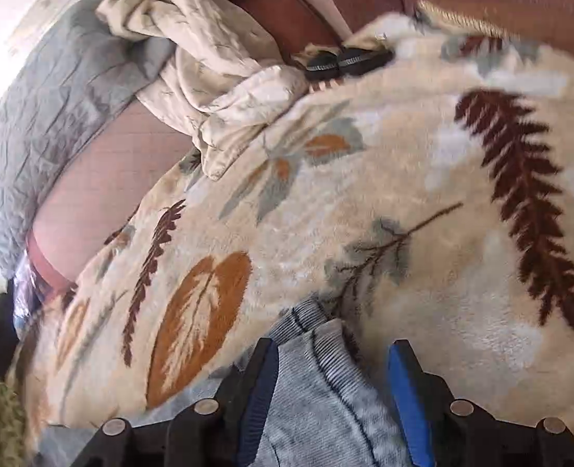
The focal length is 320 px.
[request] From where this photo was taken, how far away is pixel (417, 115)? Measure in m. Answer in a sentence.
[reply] The camera is separated from pixel (417, 115) by 0.241 m.
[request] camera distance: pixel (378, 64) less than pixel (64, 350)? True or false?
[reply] true
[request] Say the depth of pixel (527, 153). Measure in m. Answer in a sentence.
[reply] The camera sees pixel (527, 153) at a depth of 0.159 m.
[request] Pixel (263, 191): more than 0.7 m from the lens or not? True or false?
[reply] false
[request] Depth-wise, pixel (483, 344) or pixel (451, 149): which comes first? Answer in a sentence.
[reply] Measured from the camera, the closer of pixel (483, 344) and pixel (451, 149) is pixel (483, 344).
